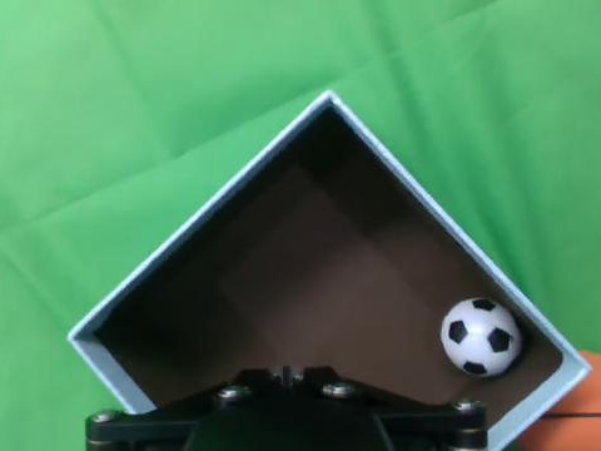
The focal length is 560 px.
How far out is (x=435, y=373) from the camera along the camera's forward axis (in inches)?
11.18

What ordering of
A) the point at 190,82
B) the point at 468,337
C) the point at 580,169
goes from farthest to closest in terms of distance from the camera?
the point at 190,82
the point at 580,169
the point at 468,337

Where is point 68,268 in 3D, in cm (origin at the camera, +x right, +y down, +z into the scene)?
(-12.7, 2.4, 30.9)

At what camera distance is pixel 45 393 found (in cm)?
31.1

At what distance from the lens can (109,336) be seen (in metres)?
0.286

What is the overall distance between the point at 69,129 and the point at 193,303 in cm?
11.7

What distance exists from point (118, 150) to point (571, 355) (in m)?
0.238

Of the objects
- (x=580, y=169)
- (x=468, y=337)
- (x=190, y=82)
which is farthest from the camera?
(x=190, y=82)

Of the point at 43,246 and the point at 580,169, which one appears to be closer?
the point at 580,169

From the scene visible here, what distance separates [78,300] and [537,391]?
0.231 m

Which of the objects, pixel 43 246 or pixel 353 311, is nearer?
pixel 353 311

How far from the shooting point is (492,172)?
284 millimetres

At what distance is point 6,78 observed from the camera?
311 mm

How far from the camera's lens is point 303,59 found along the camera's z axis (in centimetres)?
29.4

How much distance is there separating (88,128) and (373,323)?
0.606 ft

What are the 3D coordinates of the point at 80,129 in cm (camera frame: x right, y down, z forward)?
(-12.0, -5.2, 30.7)

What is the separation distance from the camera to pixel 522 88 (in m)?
0.283

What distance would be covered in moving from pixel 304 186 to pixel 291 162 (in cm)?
1.4

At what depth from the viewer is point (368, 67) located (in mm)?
290

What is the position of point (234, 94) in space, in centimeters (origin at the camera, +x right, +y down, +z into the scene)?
(-3.5, -6.9, 29.8)

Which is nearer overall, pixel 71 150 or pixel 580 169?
pixel 580 169

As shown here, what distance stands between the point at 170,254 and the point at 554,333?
184 mm

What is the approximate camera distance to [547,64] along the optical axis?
282 millimetres
